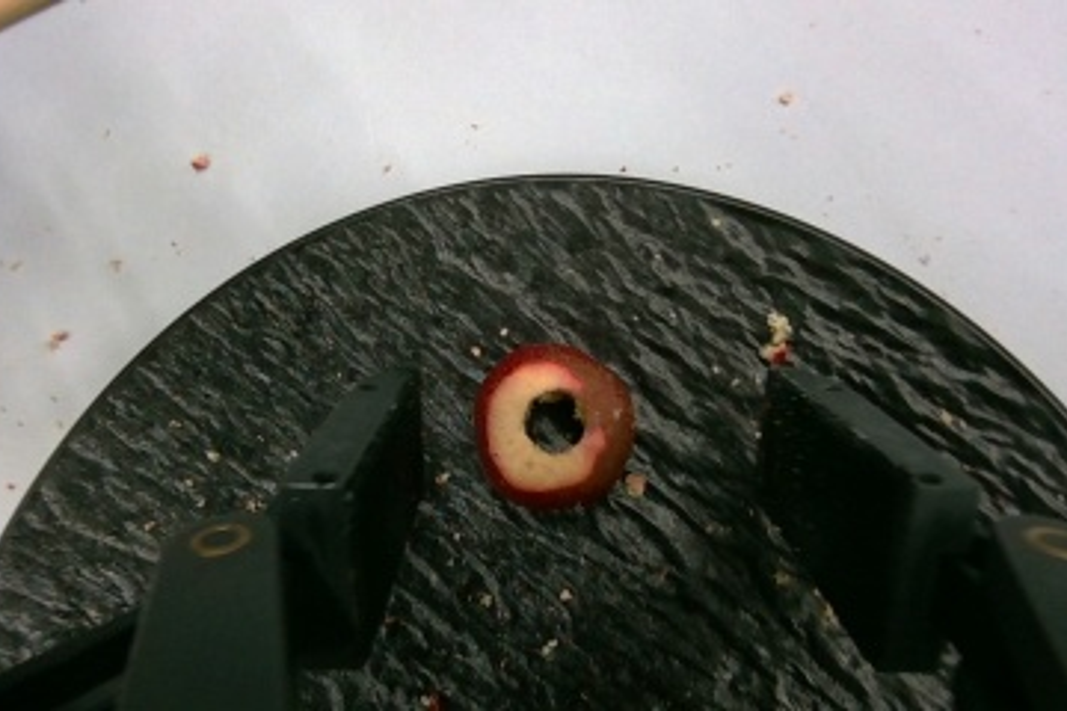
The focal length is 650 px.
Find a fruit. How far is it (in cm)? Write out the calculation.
Position in the image: (552, 401)
Opposite edges: (554, 345), (554, 508)
Size in pixels = 508 - 345 = 163 px
Actual size ≈ 2.8 cm
Depth = focal length * actual size / size in pixels = 650 * 2.8 / 163 = 11.2 cm
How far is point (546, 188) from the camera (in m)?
0.126
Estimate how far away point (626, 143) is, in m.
0.153
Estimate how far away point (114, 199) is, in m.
0.160
